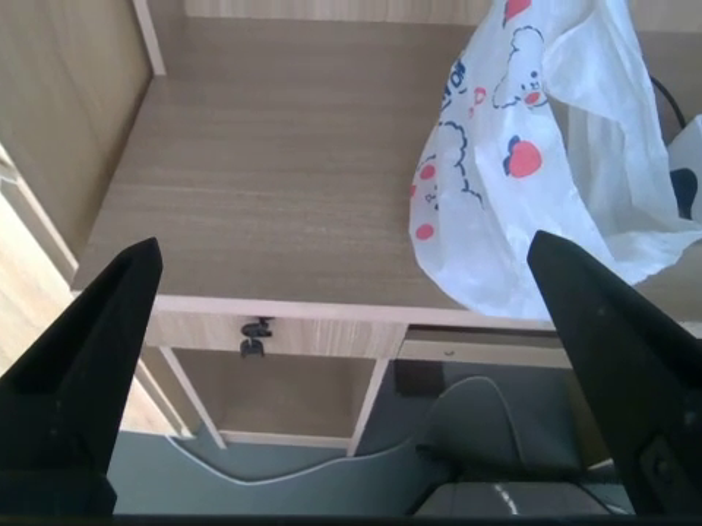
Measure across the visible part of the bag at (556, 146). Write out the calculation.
True size ~ 24.4 cm
Edges: (411, 196), (656, 113)
Apparent size = sqrt((656 - 411)**2 + (196 - 113)**2) = 259 px
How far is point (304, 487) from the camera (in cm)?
100.7
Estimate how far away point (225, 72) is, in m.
0.629
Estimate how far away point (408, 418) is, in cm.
108.0
